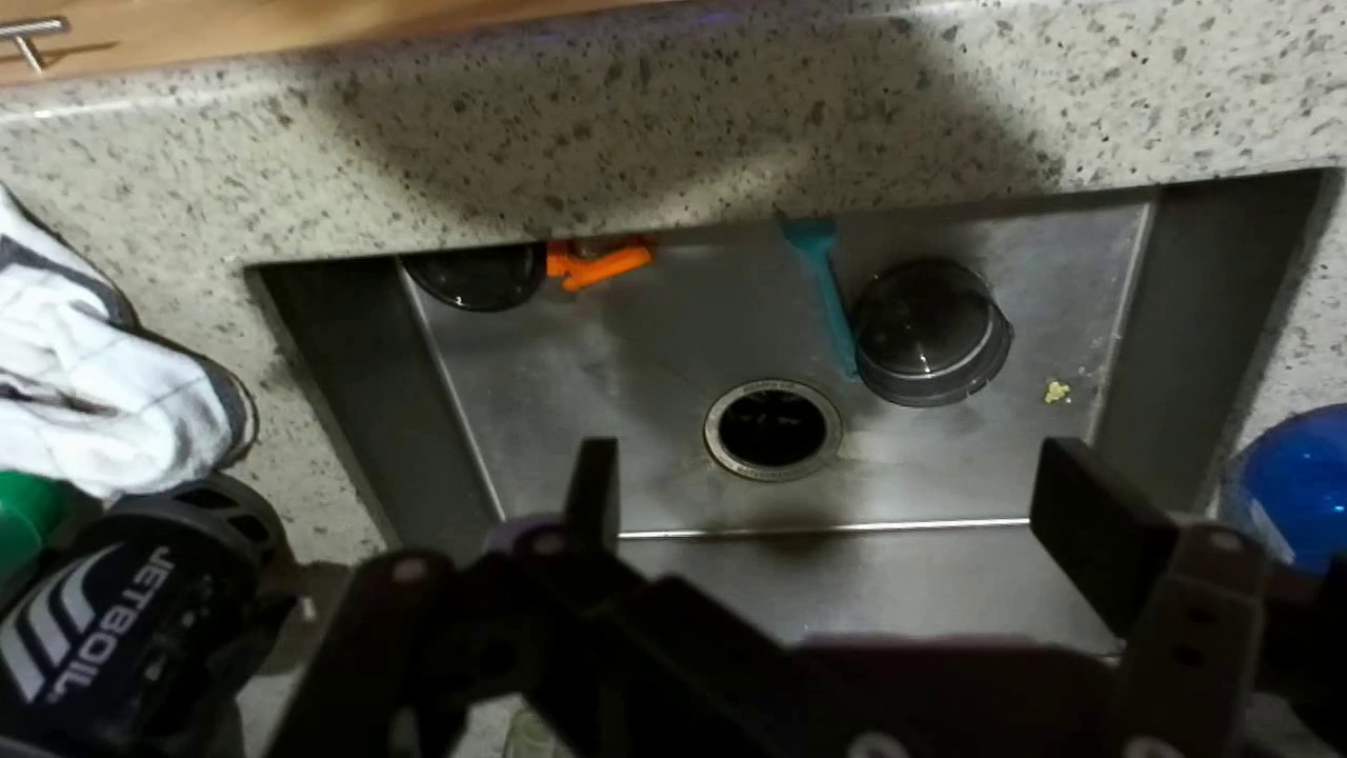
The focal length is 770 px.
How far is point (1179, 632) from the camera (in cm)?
8.8
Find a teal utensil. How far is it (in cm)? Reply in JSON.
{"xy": [827, 295], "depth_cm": 55.8}
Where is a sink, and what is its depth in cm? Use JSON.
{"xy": [589, 379], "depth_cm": 62.7}
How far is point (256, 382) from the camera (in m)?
0.439
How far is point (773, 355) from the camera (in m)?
0.603
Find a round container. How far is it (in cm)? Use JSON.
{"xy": [926, 332], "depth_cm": 55.6}
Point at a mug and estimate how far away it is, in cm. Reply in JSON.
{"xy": [116, 621], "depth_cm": 39.6}
